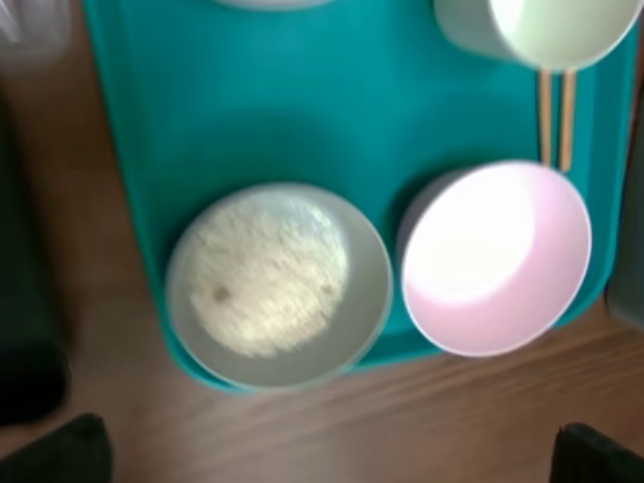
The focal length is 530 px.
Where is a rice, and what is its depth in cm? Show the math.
Pixel: (269, 270)
Endpoints: (268, 196), (268, 356)
Size in the image = 356 - 196 = 160 px
Real size ≈ 9.6 cm
Depth = focal length * real size / size in the image = 530 * 9.6 / 160 = 31.8 cm
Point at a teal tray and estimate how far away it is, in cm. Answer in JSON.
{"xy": [326, 97], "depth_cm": 30.0}
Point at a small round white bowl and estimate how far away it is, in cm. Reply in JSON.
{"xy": [493, 235], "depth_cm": 34.4}
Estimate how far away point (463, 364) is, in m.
0.390
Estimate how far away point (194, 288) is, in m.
0.296
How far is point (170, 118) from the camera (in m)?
0.286
